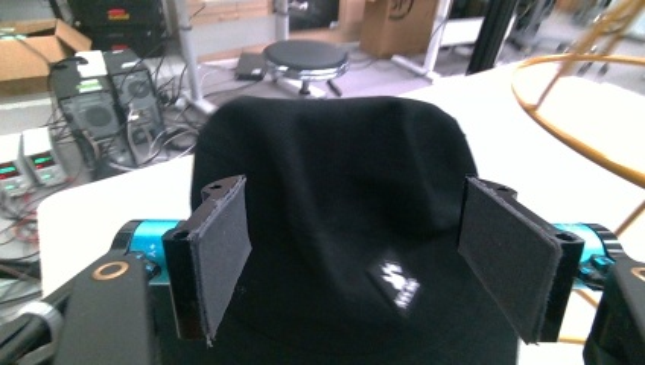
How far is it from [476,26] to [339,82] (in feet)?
3.42

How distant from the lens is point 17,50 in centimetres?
170.8

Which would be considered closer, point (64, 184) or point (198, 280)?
point (198, 280)

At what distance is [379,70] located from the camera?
2474 millimetres

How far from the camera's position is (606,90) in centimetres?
66.6

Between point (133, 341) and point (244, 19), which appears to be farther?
point (244, 19)

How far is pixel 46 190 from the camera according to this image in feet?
4.11

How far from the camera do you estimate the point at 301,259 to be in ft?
0.52

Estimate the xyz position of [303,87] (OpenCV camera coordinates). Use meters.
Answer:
(-0.075, -0.366, 1.276)

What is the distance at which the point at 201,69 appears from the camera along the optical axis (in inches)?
89.11

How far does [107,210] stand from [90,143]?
3.623 feet

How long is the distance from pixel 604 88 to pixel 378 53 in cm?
215.7

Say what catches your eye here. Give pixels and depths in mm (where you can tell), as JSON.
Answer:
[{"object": "gold wire stand", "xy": [571, 139]}, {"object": "cap", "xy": [335, 189], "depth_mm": 169}]

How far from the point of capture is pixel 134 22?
221.0 centimetres

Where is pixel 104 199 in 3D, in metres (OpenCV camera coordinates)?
(-0.234, 0.019, 0.350)

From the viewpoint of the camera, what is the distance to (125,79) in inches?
53.23

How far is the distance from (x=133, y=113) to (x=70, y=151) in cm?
32.2

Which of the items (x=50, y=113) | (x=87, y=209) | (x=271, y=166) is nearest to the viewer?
(x=271, y=166)
